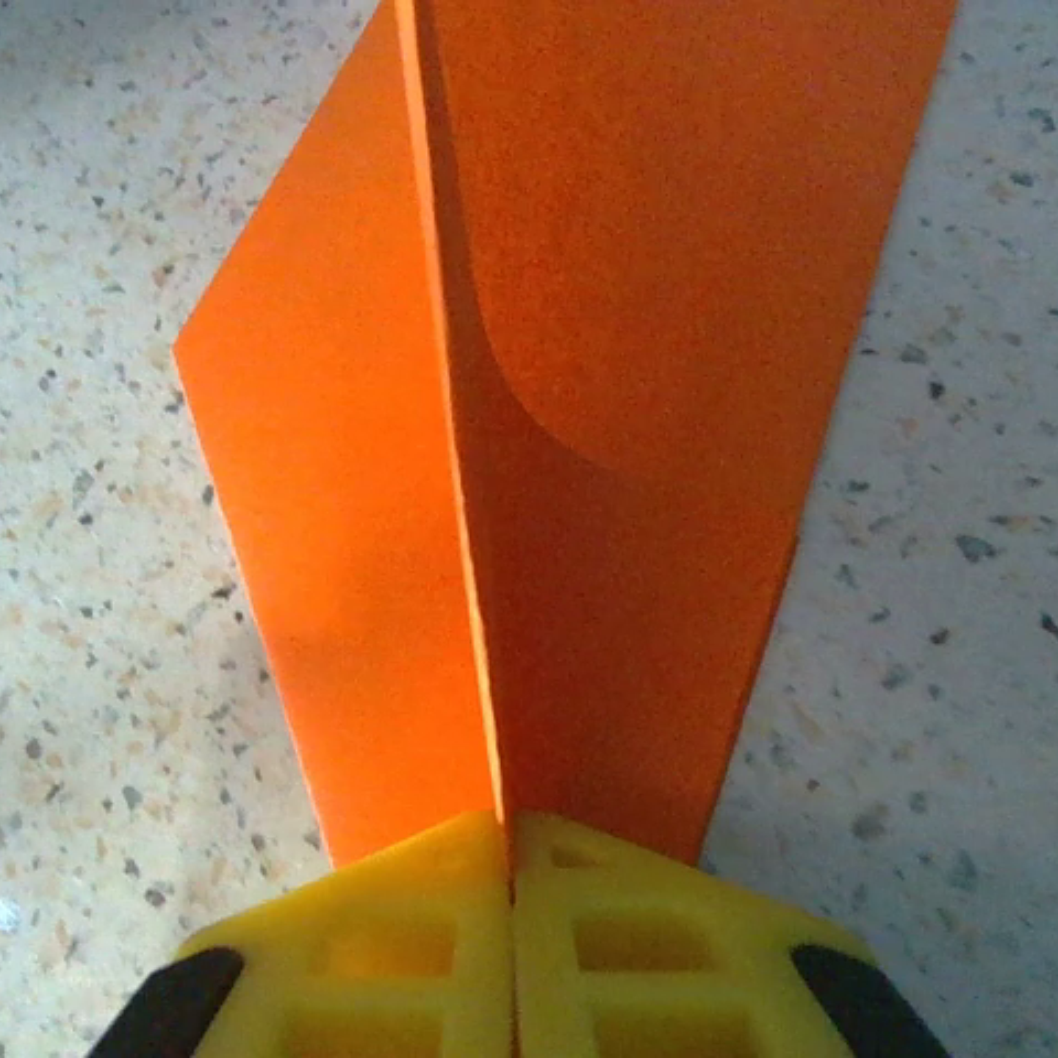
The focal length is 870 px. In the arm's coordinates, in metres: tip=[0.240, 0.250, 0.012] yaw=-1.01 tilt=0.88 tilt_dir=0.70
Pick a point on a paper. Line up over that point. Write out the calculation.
Paper: at (651, 331)
Going straight down, the gripper lands at: (518, 860)
Gap right in the image ≈ 0.020 m
Gap up in the image ≈ 0.067 m
Image right, in the arm's axes = (cos(yaw), sin(yaw)) = (cos(-1.01), sin(-1.01)) = (0.532, -0.847)
Image up, in the arm's axes = (-sin(yaw), cos(yaw)) = (0.847, 0.532)
Move = gap right · image right + gap up · image up = 0.020 · (0.532, -0.847) + 0.067 · (0.847, 0.532) = (0.067, 0.019) m
Target = tip + move = (0.240, 0.250) + (0.067, 0.019) = (0.307, 0.269) m
Length of the move = √(0.067² + 0.019²) = 0.070 m
Already lined up (within 0.02 m)? 0.070 ≥ 0.02, so no
